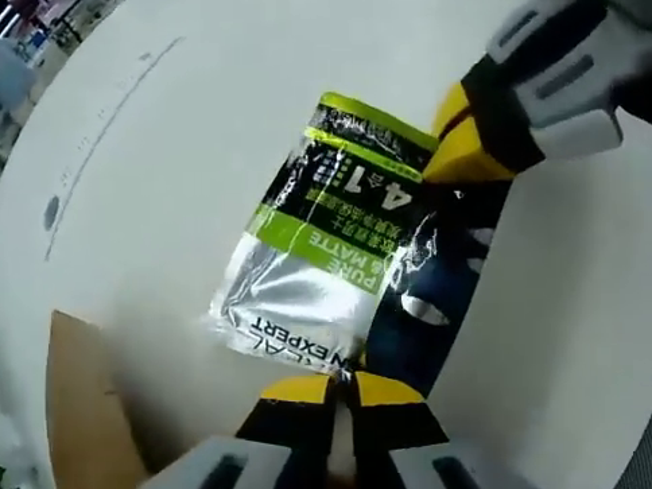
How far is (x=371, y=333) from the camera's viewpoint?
0.12 metres

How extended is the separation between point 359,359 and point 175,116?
0.714ft

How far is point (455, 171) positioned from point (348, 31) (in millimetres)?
163

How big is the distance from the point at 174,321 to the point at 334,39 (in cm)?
23.1

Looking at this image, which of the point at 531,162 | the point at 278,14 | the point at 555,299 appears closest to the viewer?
the point at 531,162

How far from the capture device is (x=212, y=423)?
131 millimetres

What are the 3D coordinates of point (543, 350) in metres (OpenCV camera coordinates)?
(0.114, 0.057, 0.110)

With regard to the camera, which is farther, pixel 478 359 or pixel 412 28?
pixel 412 28

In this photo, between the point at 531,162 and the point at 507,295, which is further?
the point at 507,295

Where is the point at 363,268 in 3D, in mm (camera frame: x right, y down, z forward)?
(17, 12, 133)

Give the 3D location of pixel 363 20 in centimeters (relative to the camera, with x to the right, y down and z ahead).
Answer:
(2.8, -19.1, 18.6)

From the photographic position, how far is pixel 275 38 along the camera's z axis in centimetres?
19.4

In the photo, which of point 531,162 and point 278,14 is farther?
point 278,14

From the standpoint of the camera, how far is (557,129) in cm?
5.9

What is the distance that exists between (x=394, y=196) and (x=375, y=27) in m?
0.16

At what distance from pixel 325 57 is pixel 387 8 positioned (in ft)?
0.31

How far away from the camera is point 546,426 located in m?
0.10

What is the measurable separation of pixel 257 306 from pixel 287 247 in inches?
1.31

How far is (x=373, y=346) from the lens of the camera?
0.12 m

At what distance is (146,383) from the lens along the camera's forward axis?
14.3 centimetres

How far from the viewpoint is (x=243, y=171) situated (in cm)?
16.3

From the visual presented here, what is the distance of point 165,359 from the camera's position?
14.4 cm

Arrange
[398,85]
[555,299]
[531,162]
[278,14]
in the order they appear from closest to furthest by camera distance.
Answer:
[531,162], [555,299], [398,85], [278,14]
